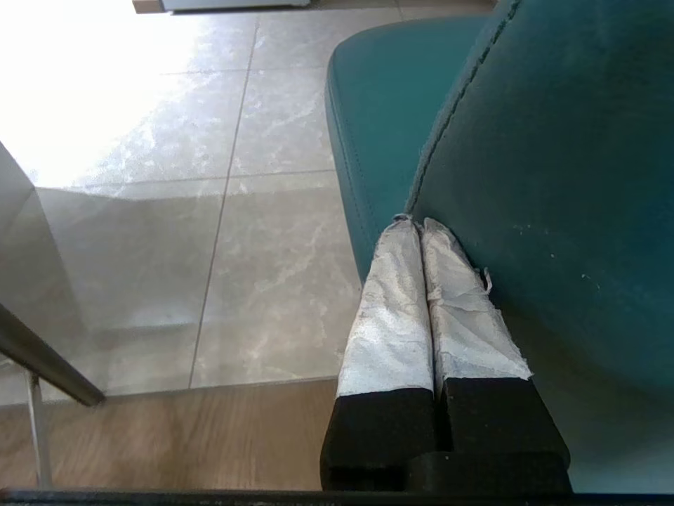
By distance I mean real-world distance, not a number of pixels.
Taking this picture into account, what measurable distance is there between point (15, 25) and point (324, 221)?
1752mm

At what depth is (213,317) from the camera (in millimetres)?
950

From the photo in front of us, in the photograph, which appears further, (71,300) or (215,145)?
(215,145)

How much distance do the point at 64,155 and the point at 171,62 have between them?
0.567 meters

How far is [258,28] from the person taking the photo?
186.7cm

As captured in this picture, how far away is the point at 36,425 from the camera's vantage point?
2.320 ft

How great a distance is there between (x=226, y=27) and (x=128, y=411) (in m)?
1.589

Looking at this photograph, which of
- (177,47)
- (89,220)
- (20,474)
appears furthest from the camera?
(177,47)

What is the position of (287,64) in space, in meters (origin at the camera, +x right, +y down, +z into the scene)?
(-0.171, -0.666, 1.648)

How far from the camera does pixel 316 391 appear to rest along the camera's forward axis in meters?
0.826

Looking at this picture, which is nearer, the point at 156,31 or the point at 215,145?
the point at 215,145

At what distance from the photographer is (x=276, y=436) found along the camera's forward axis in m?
0.781

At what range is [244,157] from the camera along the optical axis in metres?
1.298

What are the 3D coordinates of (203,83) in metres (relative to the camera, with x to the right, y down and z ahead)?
(-0.446, -0.570, 1.593)

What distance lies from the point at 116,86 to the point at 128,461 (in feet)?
4.207

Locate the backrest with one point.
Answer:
[595,210]

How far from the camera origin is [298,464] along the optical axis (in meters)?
0.748

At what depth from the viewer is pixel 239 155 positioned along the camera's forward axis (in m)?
1.309
